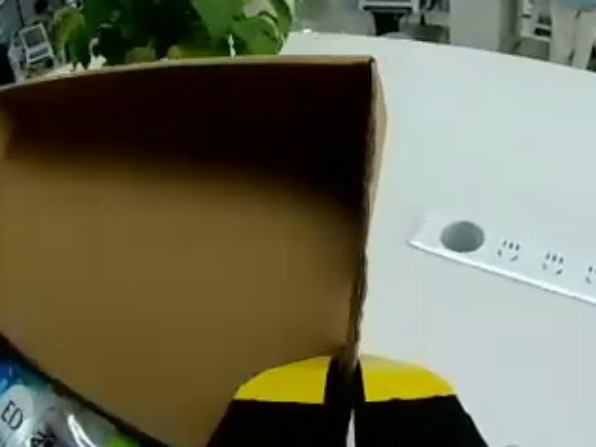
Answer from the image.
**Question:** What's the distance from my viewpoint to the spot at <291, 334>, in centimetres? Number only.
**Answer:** 15.2

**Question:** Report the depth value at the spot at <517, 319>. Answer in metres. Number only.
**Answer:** 0.260

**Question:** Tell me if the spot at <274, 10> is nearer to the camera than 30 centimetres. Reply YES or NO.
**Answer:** NO.

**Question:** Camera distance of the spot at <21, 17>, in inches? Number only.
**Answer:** 170.6

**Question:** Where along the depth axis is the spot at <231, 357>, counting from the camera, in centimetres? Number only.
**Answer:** 15.8

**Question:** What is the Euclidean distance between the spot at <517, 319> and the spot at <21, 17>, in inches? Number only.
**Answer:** 265.5

